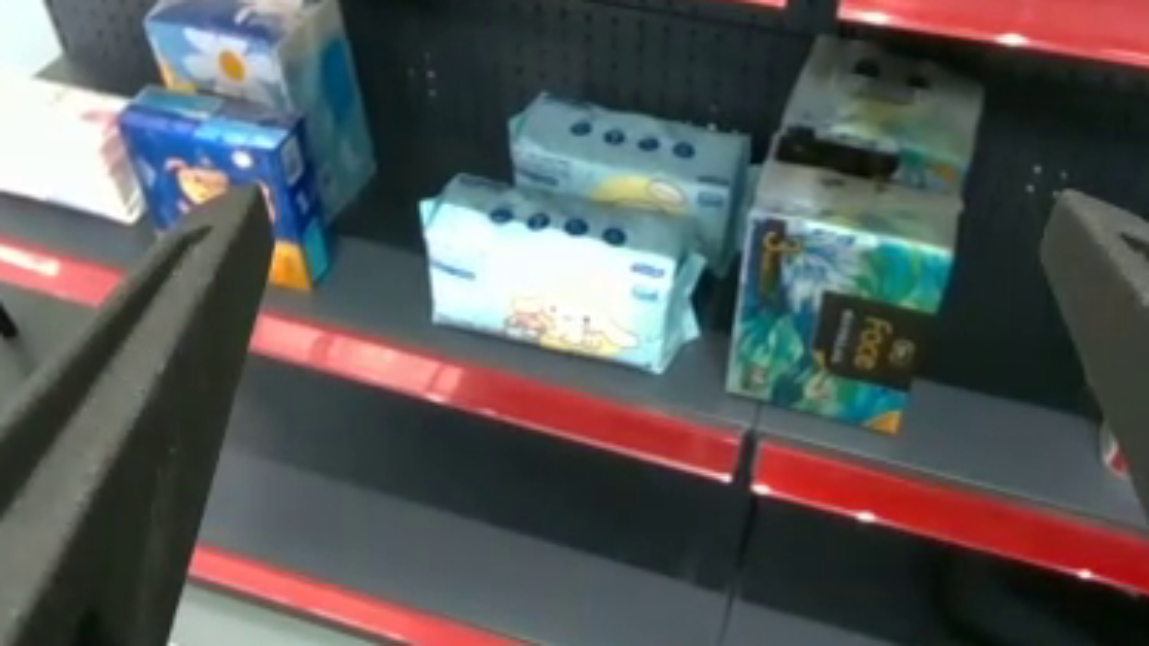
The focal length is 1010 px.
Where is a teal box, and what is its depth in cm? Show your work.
Position in the image: (847, 261)
Opposite edges: (743, 276), (930, 316)
Apparent span = sqrt((930 - 743)**2 + (316 - 276)**2) = 191 px
Actual span ~ 12.6 cm
Distance from the camera = focal length * actual span / apparent span = 1010 * 12.6 / 191 = 66.6 cm
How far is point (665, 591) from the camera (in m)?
1.06
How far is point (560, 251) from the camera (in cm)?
75.9
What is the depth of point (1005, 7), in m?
0.47
